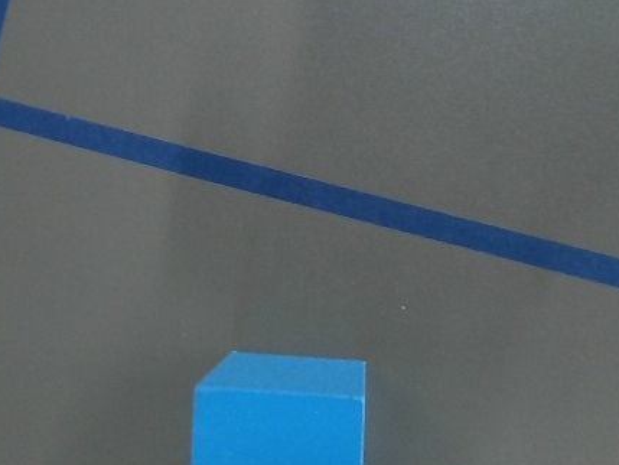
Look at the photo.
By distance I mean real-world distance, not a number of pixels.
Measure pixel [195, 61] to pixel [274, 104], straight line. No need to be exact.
3 cm.

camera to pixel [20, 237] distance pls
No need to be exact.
25 cm.

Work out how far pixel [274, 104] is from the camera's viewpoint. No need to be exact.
24 cm.

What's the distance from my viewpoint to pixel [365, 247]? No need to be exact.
24 cm.

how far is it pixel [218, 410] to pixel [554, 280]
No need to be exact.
13 cm.

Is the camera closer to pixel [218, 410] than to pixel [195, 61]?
Yes.

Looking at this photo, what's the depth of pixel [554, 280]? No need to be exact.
23 cm.

